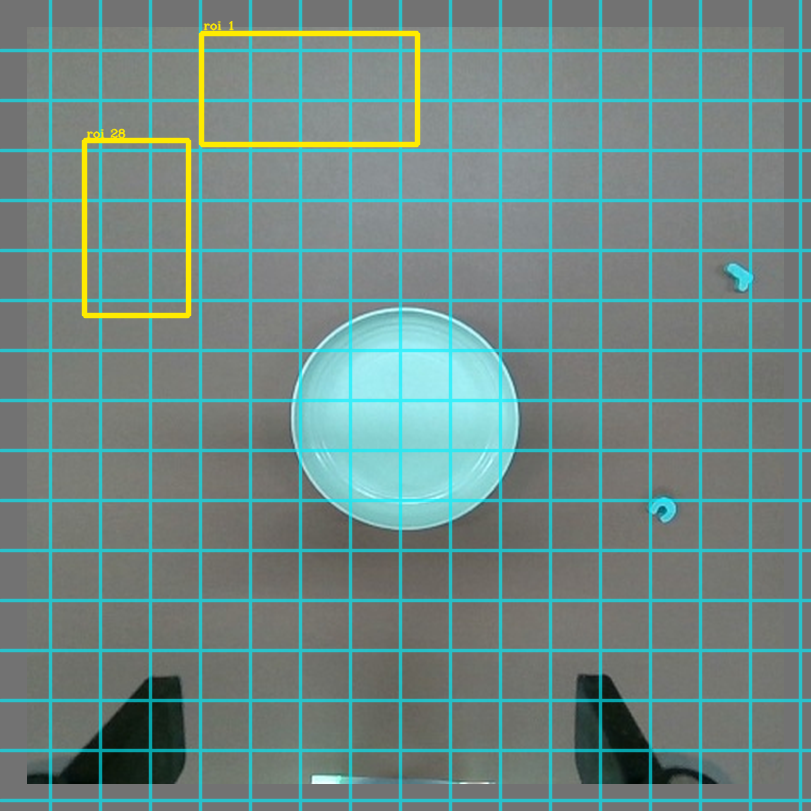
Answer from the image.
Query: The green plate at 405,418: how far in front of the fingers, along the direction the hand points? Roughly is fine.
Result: About 438mm
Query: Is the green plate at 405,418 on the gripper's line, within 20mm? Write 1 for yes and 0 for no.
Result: 0
